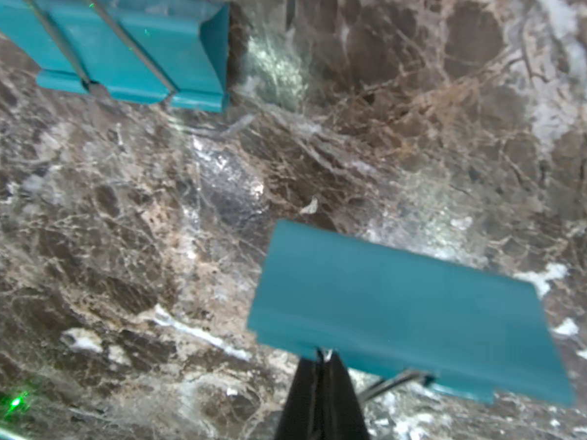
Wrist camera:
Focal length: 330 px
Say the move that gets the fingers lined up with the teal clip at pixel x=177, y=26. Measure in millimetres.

30 mm to the left / 84 mm up

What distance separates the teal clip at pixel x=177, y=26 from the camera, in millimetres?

68 mm

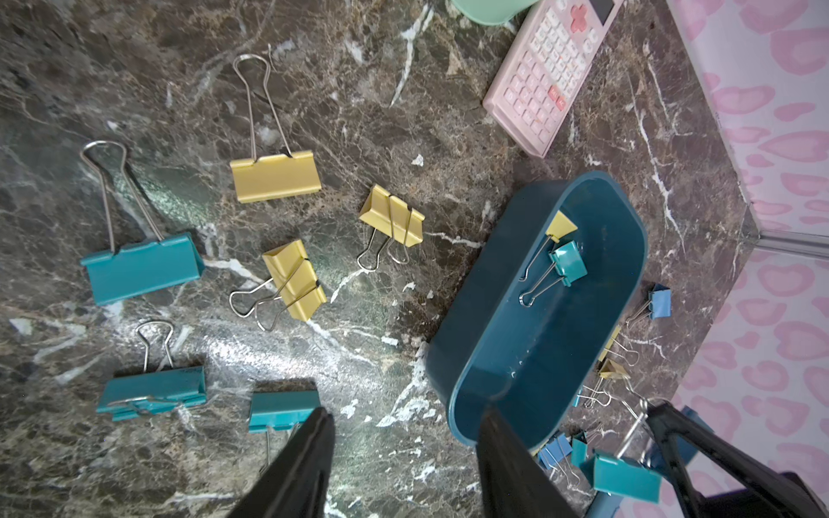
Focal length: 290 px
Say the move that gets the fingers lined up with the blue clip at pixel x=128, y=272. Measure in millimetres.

157 mm to the left / 7 mm up

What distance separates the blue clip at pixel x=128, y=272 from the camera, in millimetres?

164 mm

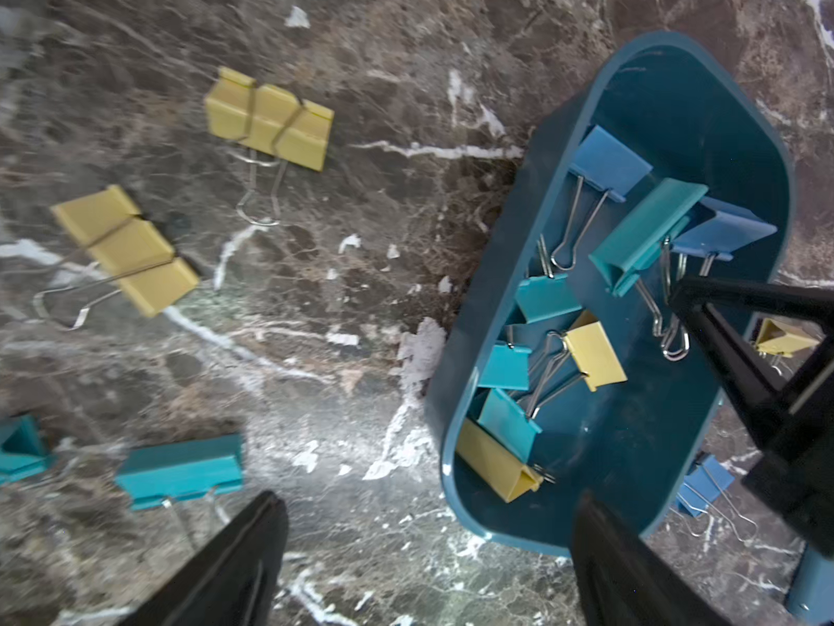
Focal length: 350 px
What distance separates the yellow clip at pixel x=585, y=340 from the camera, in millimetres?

232 mm

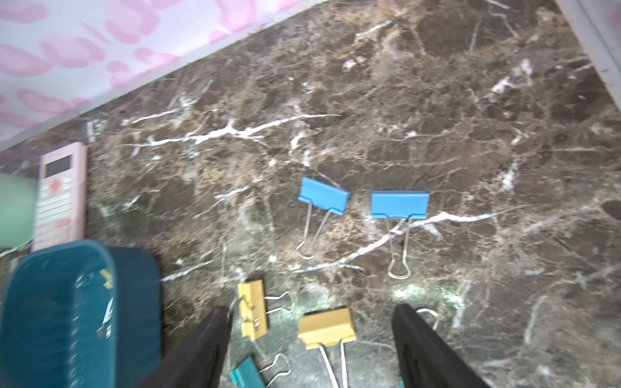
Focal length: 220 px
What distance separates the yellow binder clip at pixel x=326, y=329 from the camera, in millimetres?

202 mm

